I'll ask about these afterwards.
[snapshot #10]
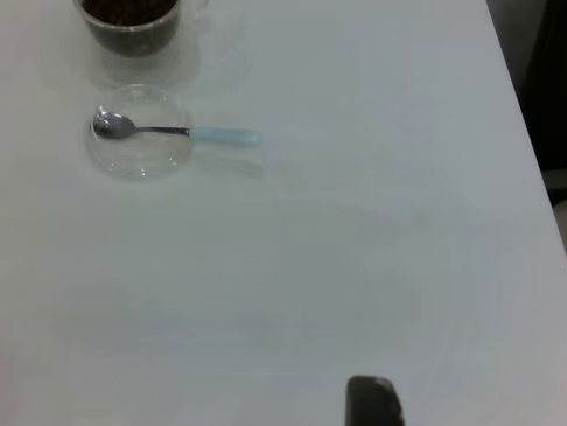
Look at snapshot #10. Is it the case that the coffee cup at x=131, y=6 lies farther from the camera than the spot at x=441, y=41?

no

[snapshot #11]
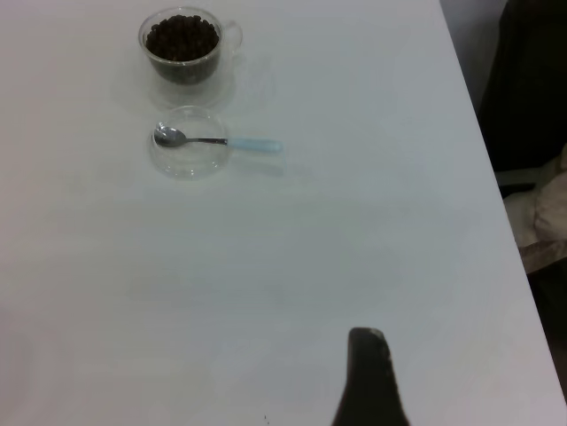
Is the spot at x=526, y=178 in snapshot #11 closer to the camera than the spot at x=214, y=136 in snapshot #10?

no

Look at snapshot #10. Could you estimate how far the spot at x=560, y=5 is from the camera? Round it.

90 centimeters

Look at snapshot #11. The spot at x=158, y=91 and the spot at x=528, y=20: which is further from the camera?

the spot at x=528, y=20

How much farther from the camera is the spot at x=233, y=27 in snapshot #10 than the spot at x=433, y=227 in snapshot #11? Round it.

11 centimeters

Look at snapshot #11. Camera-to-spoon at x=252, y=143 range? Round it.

57 centimeters

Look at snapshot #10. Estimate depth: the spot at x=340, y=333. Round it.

49 centimeters

